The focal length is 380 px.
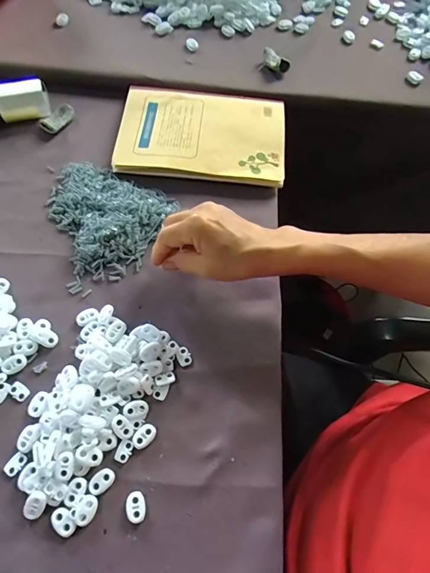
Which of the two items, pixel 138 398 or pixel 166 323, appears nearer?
pixel 138 398

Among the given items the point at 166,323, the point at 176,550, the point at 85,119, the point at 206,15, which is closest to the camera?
the point at 176,550

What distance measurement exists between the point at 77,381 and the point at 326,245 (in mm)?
255

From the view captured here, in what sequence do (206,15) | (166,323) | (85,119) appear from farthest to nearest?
1. (206,15)
2. (85,119)
3. (166,323)

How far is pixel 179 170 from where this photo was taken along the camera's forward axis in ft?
1.470

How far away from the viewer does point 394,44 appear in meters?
0.585

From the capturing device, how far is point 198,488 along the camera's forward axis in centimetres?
32.1

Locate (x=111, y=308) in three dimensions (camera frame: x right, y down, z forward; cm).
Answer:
(-10.5, 2.2, 38.1)

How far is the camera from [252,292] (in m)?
0.405

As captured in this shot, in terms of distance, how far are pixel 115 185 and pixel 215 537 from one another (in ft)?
1.217

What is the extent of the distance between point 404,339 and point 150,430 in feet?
1.002

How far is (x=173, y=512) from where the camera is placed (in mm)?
313

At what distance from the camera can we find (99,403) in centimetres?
33.8

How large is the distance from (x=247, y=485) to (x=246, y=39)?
605mm

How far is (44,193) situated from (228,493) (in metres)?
0.381

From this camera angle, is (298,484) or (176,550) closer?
(176,550)

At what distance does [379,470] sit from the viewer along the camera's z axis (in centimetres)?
32.1

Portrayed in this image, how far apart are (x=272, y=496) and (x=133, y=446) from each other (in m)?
0.128

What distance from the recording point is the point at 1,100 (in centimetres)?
47.0

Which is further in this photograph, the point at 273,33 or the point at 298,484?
the point at 273,33

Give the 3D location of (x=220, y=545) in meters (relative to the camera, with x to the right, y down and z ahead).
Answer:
(0.004, 0.209, 0.304)

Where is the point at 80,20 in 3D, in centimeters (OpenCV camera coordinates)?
(-20.5, -40.6, 57.4)

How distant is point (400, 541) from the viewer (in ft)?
0.847
